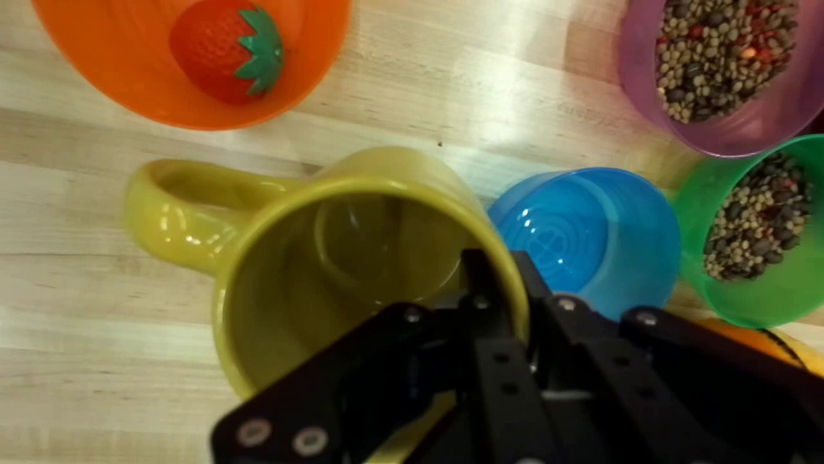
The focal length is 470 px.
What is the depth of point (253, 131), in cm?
25.0
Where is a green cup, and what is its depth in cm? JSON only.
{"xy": [772, 300], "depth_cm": 30.7}
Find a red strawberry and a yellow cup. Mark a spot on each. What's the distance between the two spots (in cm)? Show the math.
Red strawberry: at (212, 51), depth ≈ 19.4 cm
Yellow cup: at (361, 284), depth ≈ 22.1 cm
Gap in the image plane ≈ 11.4 cm
Depth gap = 22.1 - 19.4 = 2.7 cm
Straight-line distance = √(gap in the image plane² + depth gap²) = √(11.4² + 2.7²) = 11.7 cm
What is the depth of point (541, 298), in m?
0.134
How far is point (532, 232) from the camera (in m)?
0.292
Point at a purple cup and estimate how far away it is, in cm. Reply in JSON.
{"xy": [753, 135], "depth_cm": 27.2}
